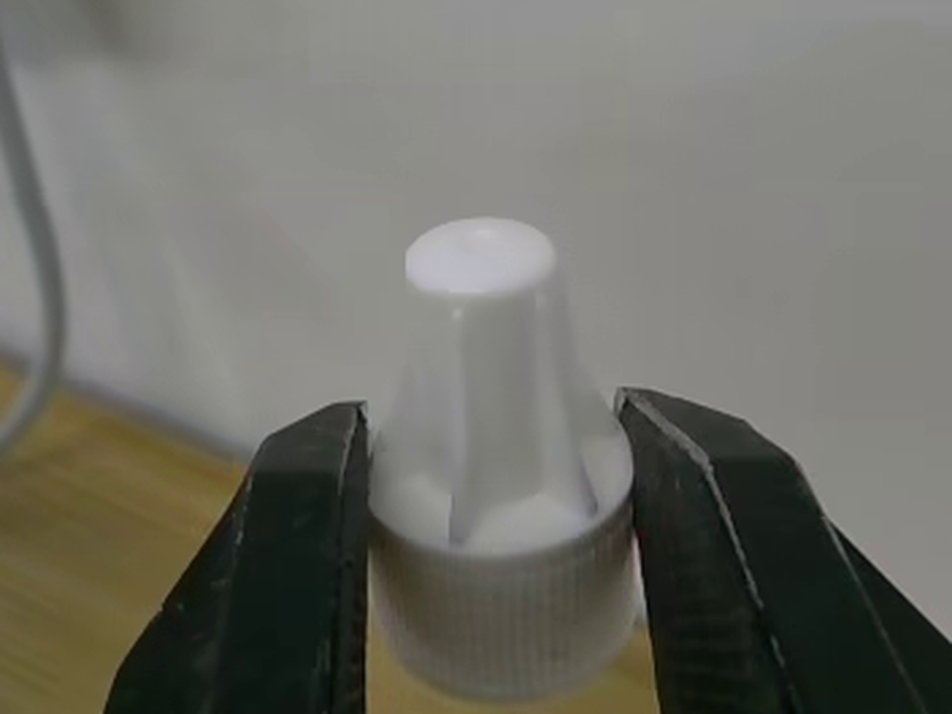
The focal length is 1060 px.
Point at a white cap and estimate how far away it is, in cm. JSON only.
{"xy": [504, 469], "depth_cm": 8.8}
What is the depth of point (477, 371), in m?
0.085
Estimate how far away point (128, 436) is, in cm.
30.8
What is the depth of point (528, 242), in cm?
8.6
